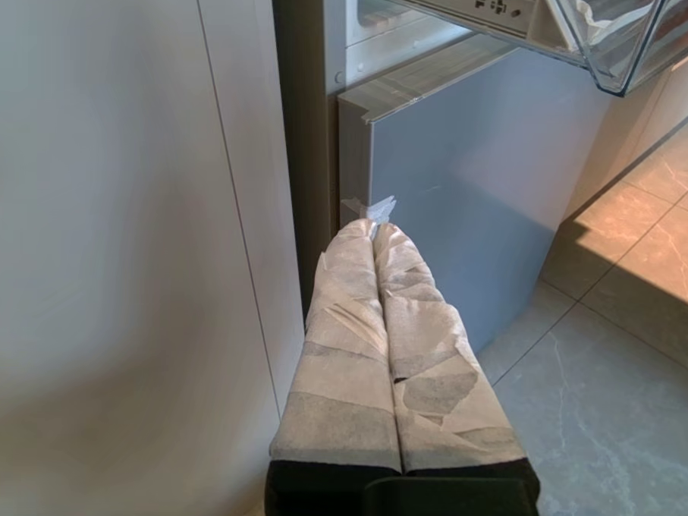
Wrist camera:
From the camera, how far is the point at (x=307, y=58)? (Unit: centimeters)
47.1 cm.
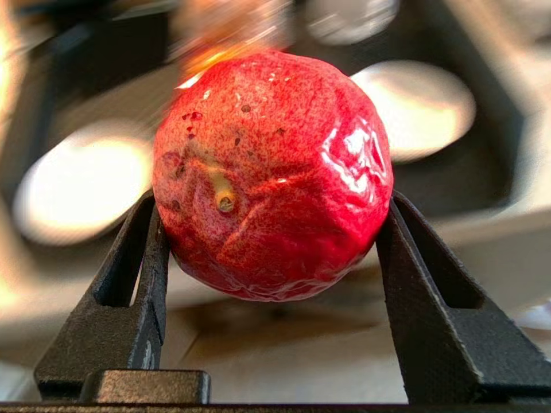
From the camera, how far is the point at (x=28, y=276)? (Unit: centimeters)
29.0 cm.
